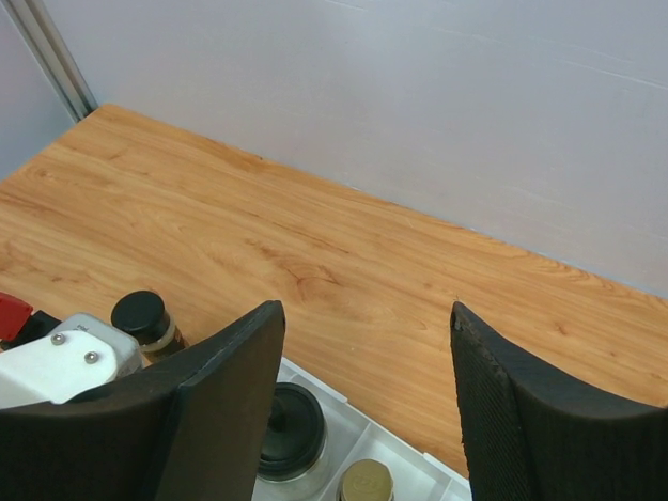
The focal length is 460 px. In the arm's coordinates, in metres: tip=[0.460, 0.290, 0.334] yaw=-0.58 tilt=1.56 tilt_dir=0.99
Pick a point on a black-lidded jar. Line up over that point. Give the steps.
Black-lidded jar: at (140, 317)
Where the gripper would land: (360, 454)
Error right in the image ≈ -0.179 m
Error up in the image ≈ 0.113 m
Image right, in the arm's axes = (cos(yaw), sin(yaw)) = (cos(-0.58), sin(-0.58)) = (0.836, -0.548)
Image up, in the arm's axes = (-sin(yaw), cos(yaw)) = (0.548, 0.836)
Move = error right × image right + error up × image up = -0.179 × (0.836, -0.548) + 0.113 × (0.548, 0.836) = (-0.088, 0.193) m
Target = tip + move = (0.460, 0.290) + (-0.088, 0.193) = (0.372, 0.483) m
Distance to move = √((-0.088)² + 0.193²) = 0.212 m
Already lined up (within 0.02 m)? 0.212 ≥ 0.02, so no
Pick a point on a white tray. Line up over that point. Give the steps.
White tray: at (430, 486)
Where the gripper would land: (360, 454)
Error right in the image ≈ 0.060 m
Error up in the image ≈ 0.018 m (measured parallel to the ground, though from here the point appears below the landing spot)
Image right, in the arm's axes = (cos(yaw), sin(yaw)) = (cos(-0.58), sin(-0.58)) = (0.836, -0.548)
Image up, in the arm's axes = (-sin(yaw), cos(yaw)) = (0.548, 0.836)
Move = error right × image right + error up × image up = 0.060 × (0.836, -0.548) + 0.018 × (0.548, 0.836) = (0.060, -0.018) m
Target = tip + move = (0.460, 0.290) + (0.060, -0.018) = (0.520, 0.272) m
Distance to move = √(0.060² + (-0.018)²) = 0.063 m
Already lined up (within 0.02 m)? 0.063 ≥ 0.02, so no
